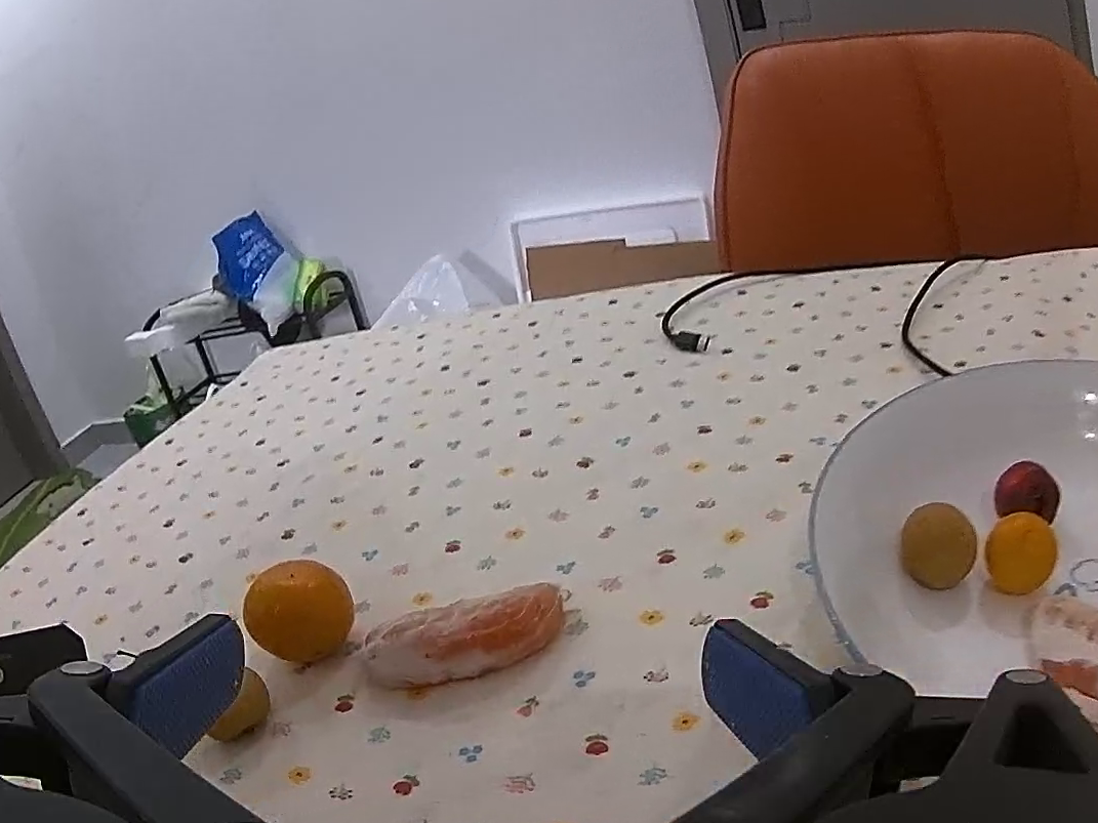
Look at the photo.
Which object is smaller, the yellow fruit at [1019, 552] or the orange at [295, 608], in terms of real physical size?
yellow fruit
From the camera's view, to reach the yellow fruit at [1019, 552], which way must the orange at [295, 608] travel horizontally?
right
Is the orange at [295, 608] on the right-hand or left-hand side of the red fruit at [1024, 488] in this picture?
left
